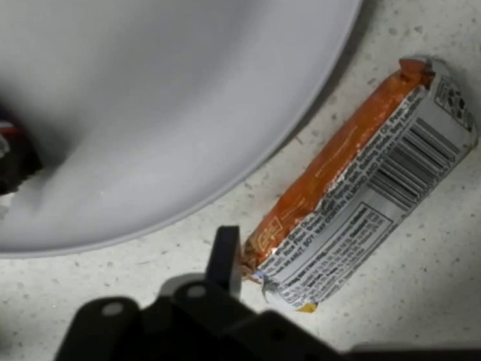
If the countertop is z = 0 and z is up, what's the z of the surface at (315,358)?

Its height is 12.5 cm.

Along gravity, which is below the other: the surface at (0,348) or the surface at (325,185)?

The surface at (0,348) is lower.

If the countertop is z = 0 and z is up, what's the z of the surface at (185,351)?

It's 10.2 cm up.

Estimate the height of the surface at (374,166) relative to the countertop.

Its height is 2.5 cm.

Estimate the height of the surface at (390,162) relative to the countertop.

Its height is 2.7 cm.

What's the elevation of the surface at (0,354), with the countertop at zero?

It's 0.0 cm up.

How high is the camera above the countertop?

The camera is at 18.5 cm.

